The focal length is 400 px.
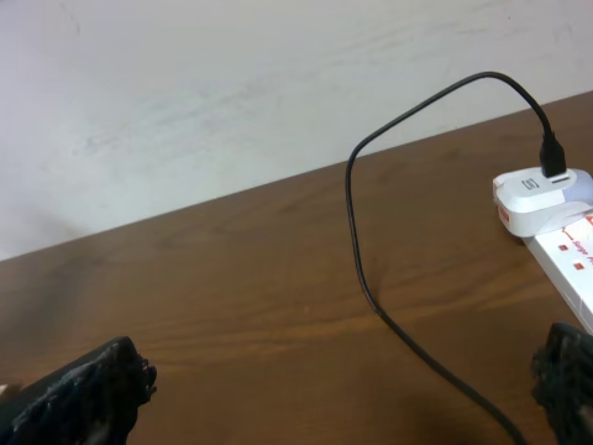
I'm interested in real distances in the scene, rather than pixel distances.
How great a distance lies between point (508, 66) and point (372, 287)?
36.7cm

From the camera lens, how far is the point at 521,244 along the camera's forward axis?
1.076 feet

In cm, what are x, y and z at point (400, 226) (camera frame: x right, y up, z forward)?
(11.1, -0.4, 41.5)

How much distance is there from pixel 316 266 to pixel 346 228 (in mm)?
66

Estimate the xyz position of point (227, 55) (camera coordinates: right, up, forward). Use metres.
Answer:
(-0.090, 0.222, 0.539)

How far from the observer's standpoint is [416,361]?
0.904 ft

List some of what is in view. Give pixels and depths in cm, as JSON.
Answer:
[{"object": "pale wall", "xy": [187, 100], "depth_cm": 57.8}]

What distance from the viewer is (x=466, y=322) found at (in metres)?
0.286

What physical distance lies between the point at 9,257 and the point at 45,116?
1.026ft

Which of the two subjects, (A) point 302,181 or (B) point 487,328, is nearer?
(B) point 487,328

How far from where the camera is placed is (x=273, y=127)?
0.583 m

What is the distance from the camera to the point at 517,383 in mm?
235

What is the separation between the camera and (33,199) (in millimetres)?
700

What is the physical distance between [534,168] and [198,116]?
1.467 feet

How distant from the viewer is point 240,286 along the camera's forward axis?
436mm

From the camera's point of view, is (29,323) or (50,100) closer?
(29,323)

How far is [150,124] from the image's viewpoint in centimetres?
60.4
